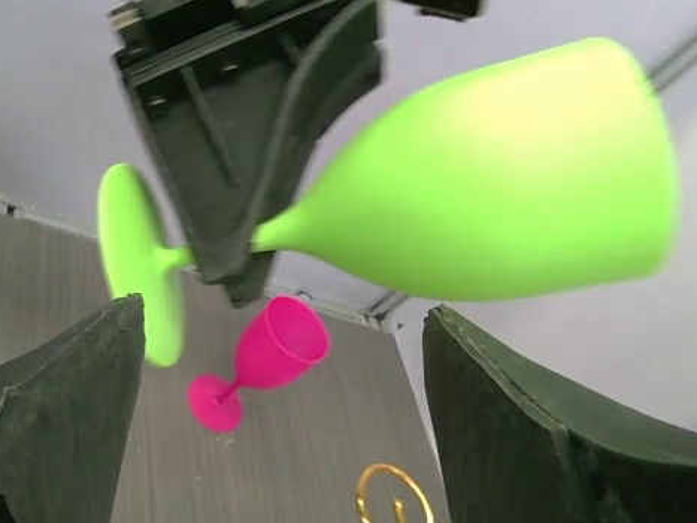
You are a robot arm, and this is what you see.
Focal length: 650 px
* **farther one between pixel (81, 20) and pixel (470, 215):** Pixel (81, 20)
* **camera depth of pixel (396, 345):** 1115 millimetres
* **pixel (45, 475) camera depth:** 89 millimetres
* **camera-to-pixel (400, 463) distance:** 932 millimetres
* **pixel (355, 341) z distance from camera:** 1044 millimetres
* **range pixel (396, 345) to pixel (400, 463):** 232 millimetres
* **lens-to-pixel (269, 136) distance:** 229 millimetres
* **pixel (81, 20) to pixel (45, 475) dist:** 662 millimetres
